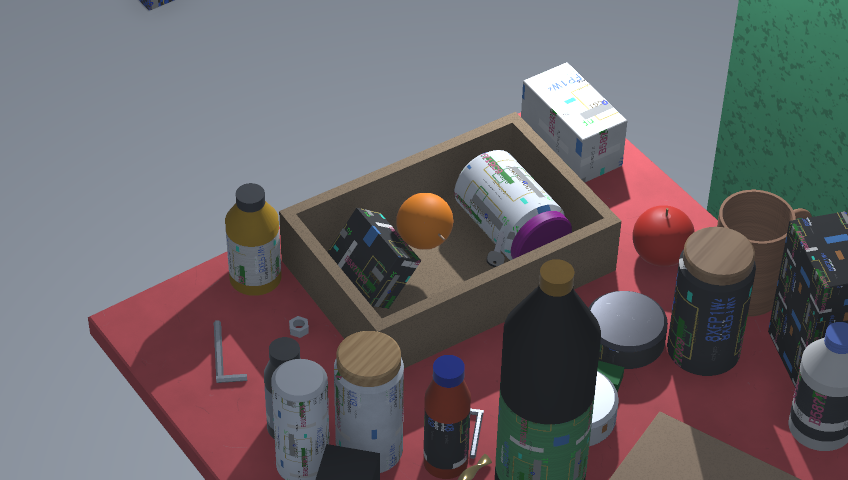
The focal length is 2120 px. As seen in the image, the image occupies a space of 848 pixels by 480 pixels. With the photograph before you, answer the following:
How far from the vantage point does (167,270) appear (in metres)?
3.521

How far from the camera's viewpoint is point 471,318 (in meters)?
2.192

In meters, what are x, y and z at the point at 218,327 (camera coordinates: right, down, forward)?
(-0.214, 0.091, 2.209)

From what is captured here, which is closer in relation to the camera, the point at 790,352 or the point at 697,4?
the point at 790,352

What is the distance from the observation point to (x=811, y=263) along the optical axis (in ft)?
6.775

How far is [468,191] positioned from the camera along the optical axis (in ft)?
7.487

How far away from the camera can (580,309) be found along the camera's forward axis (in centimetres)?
187.6

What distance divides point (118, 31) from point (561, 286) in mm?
2254

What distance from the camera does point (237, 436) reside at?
2117 mm

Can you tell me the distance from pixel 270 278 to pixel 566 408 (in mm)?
447

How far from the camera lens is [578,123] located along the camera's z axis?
234.3 cm

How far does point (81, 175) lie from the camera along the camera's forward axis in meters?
3.677

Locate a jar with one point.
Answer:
(509,204)

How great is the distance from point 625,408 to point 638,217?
0.276 m

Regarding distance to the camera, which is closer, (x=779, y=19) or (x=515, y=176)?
(x=515, y=176)

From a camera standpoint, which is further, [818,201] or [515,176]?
[818,201]

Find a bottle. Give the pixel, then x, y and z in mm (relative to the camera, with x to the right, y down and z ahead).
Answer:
(547, 382), at (110, 127, 1891)

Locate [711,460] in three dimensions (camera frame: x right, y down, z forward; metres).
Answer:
(0.281, 0.216, 2.075)

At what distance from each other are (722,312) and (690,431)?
0.122 metres
